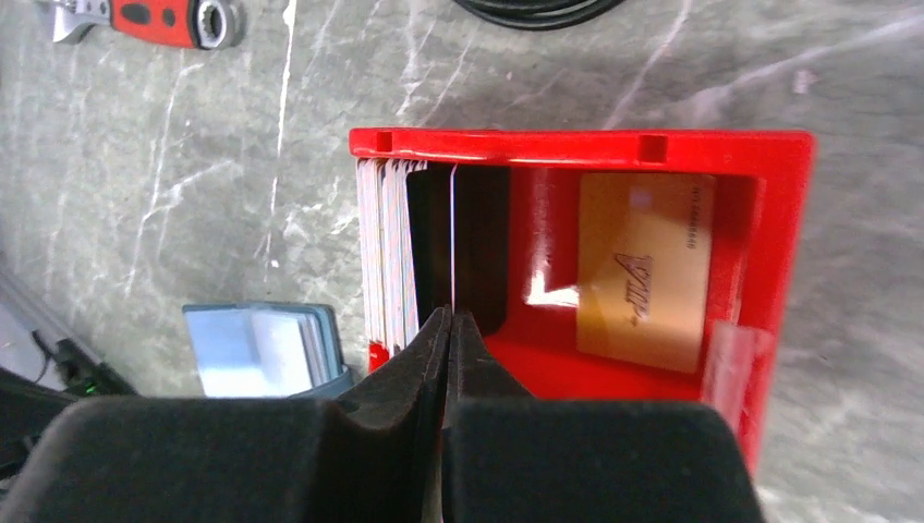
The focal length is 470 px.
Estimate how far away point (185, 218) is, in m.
0.382
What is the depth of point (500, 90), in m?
0.222
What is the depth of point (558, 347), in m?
0.233
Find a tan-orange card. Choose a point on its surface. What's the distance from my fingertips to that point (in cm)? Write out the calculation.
Where the fingertips would meet: pixel (452, 318), depth ≈ 14.9 cm
Tan-orange card: pixel (646, 209), depth ≈ 19.0 cm
Ahead = object depth − fingertip depth = 19.0 − 14.9 = 4.1 cm
Right of the fingertips ≈ 7.7 cm
Down from the fingertips ≈ -3.9 cm
Straight-line distance = √(ahead² + right² + down²) = √(4.1² + 7.7² + (-3.9)²) = 9.6 cm
